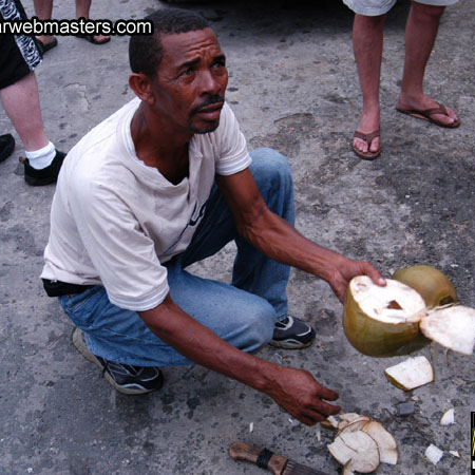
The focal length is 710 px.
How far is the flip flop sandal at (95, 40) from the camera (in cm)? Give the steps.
Opposite edges: (75, 36), (110, 38)
Physical size ≈ 18.6 cm
Size in pixels = √((110 − 75)² + (38 − 36)²) = 35 px
Distance from the camera = focal length × physical size ÷ size in pixels = 710 × 18.6 ÷ 35 = 377.3 cm
